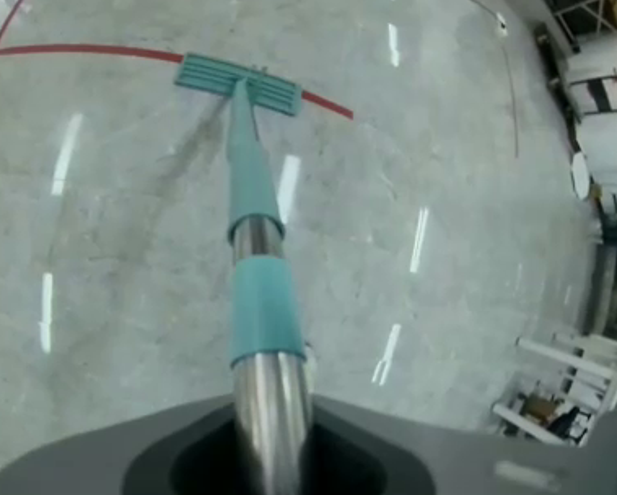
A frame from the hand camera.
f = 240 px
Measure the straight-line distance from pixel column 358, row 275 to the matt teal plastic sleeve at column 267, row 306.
roughly 69.5 centimeters

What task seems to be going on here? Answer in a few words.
Mopping the floor

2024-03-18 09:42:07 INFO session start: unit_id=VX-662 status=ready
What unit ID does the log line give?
VX-662

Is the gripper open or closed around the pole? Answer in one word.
Closed

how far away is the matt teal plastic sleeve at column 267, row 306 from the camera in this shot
roughly 8.5 centimeters

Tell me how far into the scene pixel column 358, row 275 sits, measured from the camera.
roughly 75.6 centimeters

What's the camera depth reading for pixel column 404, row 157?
roughly 81.7 centimeters

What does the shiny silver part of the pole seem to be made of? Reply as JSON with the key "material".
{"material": "metal"}

